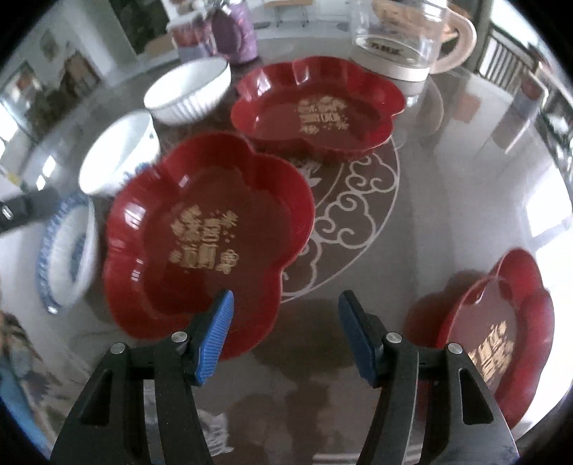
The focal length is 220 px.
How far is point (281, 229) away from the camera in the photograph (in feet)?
0.565

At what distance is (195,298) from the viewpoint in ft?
0.537

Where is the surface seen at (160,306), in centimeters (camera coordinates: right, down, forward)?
(-10.5, 6.0, 16.2)

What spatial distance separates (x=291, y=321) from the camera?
15.6 cm

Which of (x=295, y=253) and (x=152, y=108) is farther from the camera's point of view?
(x=152, y=108)

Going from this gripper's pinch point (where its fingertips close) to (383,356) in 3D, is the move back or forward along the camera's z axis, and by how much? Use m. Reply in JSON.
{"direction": "back", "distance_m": 0.062}

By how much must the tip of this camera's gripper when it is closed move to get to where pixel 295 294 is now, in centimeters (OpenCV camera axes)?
(0.9, 0.8, 3.4)

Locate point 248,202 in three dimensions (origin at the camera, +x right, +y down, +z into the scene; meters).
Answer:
(-0.029, -0.029, 0.185)

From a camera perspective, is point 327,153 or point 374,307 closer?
point 374,307

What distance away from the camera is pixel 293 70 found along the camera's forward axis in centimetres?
22.4

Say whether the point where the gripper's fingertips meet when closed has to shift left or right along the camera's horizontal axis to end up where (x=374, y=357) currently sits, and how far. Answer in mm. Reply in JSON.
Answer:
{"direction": "right", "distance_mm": 32}

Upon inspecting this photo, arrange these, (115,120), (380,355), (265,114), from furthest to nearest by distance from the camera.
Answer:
(115,120) > (265,114) > (380,355)

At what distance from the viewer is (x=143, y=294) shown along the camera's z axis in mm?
163

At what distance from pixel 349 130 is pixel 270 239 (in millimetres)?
144

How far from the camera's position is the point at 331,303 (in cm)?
15.8

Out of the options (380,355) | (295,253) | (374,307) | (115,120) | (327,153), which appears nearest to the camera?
(380,355)

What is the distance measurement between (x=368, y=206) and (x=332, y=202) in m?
0.033

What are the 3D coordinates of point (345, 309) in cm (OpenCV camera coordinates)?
(3.1, 3.7, 10.4)

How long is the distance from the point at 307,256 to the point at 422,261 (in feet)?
0.326

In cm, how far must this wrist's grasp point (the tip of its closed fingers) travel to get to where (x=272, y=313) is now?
1.3

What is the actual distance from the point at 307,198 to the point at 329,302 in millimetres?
78

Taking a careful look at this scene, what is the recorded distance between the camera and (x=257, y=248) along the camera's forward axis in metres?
0.172

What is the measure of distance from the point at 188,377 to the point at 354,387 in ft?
0.429

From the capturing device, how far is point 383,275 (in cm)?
16.0

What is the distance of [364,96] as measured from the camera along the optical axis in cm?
21.5

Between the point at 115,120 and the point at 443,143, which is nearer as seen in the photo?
the point at 443,143

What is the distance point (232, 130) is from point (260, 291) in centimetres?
18.6
